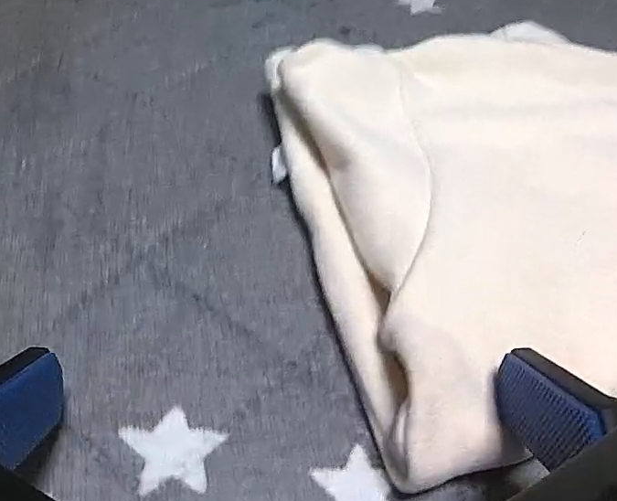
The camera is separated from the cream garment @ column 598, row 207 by 19 cm.
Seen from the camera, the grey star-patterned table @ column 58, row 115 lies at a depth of 23 cm.
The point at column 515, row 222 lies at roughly 18 cm from the camera.
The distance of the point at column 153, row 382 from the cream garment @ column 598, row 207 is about 14 cm.
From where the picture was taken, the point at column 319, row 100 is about 20 cm away.
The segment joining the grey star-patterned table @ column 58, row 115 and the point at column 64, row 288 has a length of 8 cm.
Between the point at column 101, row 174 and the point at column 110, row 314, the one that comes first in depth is the point at column 110, row 314.
